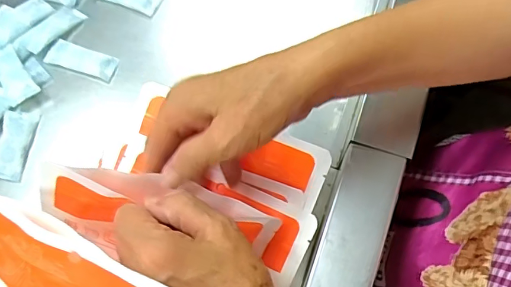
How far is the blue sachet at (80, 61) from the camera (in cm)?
44.4
